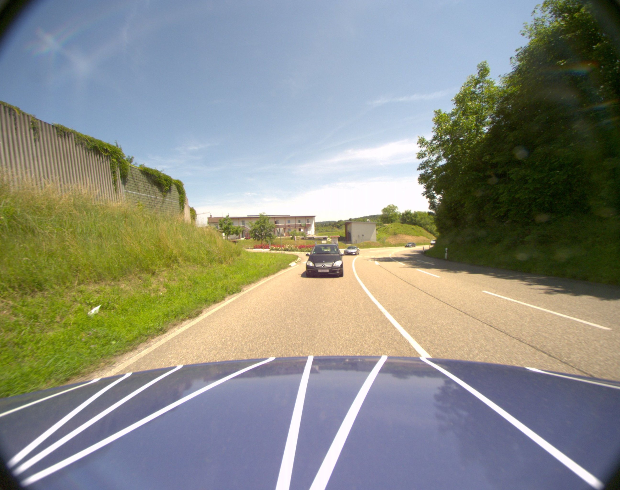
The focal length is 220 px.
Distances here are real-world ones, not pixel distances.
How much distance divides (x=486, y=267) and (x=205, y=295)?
17.0m

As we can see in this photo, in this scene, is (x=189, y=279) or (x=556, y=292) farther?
(x=556, y=292)

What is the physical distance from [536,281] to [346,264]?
1221 cm

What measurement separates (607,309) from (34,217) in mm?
15579

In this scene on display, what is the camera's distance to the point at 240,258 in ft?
46.6

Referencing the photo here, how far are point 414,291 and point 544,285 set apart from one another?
6.18m

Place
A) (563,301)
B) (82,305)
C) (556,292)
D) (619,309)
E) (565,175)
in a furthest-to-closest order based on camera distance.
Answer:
(565,175)
(556,292)
(563,301)
(619,309)
(82,305)

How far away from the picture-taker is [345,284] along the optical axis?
10095 millimetres

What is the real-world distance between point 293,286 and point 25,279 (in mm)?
6653

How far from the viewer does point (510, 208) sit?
47.1 ft

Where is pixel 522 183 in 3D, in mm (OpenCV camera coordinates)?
(12742, -3850, 13124)

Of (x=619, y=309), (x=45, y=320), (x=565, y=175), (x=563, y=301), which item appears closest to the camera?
(x=45, y=320)

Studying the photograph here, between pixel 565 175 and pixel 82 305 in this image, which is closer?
pixel 82 305

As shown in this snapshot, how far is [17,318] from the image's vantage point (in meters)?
3.65

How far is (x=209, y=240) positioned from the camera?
11634 millimetres

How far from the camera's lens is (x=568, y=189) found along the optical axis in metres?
11.3

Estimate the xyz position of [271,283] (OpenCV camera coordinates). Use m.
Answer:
(-1.72, 1.57, 9.49)

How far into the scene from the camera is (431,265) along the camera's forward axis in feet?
62.3

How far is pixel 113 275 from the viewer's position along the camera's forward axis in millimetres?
5744

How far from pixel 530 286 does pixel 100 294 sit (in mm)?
14938

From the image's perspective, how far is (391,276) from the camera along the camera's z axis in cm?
1231

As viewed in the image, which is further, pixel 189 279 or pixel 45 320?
pixel 189 279

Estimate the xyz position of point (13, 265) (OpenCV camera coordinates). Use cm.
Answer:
(-576, 36, 420)
